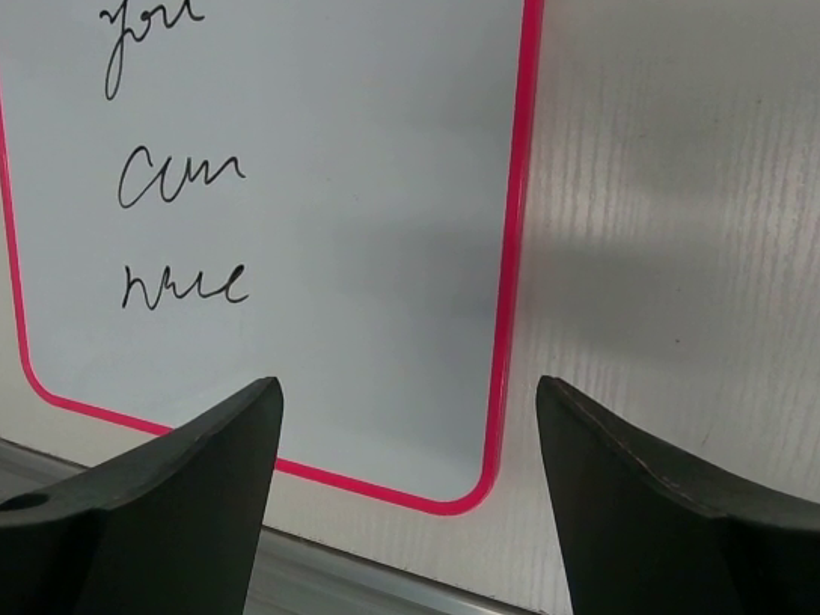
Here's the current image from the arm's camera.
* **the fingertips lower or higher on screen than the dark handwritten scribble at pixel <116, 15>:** lower
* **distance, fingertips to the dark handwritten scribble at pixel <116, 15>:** 23 cm
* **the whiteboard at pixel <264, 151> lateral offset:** left: 6 cm
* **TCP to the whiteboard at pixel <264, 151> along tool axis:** 13 cm
